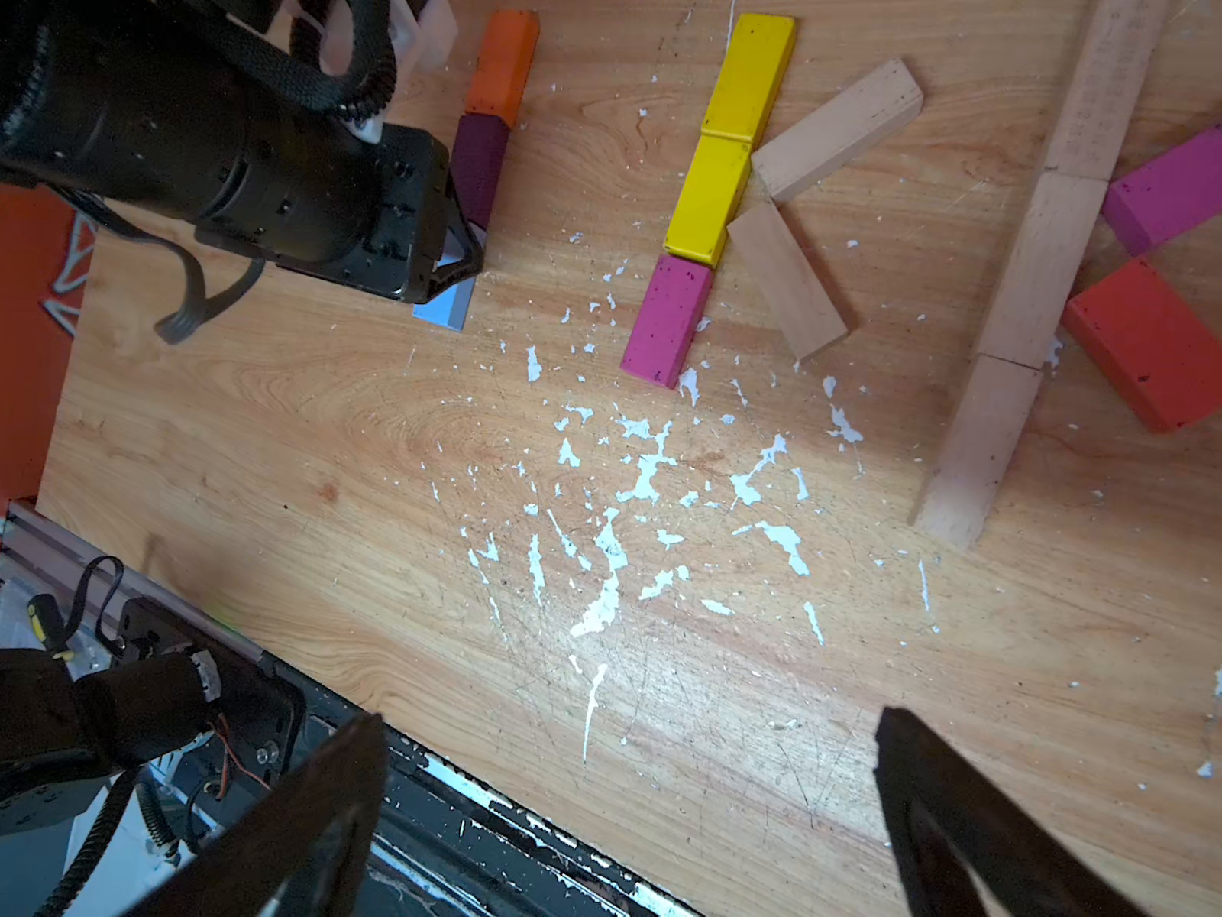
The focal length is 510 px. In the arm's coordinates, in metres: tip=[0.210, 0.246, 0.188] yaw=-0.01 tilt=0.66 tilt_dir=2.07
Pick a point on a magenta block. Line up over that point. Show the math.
Magenta block: pixel (664, 322)
Going straight down, the gripper lands at: (758, 592)
Gap right in the picture ≈ -0.043 m
Gap up in the picture ≈ 0.129 m
Picture right, in the arm's axes = (cos(yaw), sin(yaw)) = (cos(-0.01), sin(-0.01)) = (1.000, -0.010)
Picture up, in the arm's axes = (-sin(yaw), cos(yaw)) = (0.010, 1.000)
Move = gap right * picture right + gap up * picture up = -0.043 * (1.000, -0.010) + 0.129 * (0.010, 1.000) = (-0.042, 0.129) m
Goal = tip + move = (0.210, 0.246) + (-0.042, 0.129) = (0.168, 0.375) m
Length of the move = sqrt((-0.042)^2 + 0.129^2) = 0.136 m
Lined up to begin with (within 0.02 m)? 0.136 >= 0.02, so no
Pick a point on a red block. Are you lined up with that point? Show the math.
Red block: pixel (1157, 345)
Going straight down, the gripper lands at: (758, 592)
Gap right in the picture ≈ 0.157 m
Gap up in the picture ≈ 0.100 m
Picture right, in the arm's axes = (cos(yaw), sin(yaw)) = (cos(-0.01), sin(-0.01)) = (1.000, -0.010)
Picture up, in the arm's axes = (-sin(yaw), cos(yaw)) = (0.010, 1.000)
Move = gap right * picture right + gap up * picture up = 0.157 * (1.000, -0.010) + 0.100 * (0.010, 1.000) = (0.158, 0.098) m
Goal = tip + move = (0.210, 0.246) + (0.158, 0.098) = (0.368, 0.344) m
Length of the move = sqrt(0.158^2 + 0.098^2) = 0.186 m
Lined up (within 0.02 m)? 0.186 >= 0.02, so no
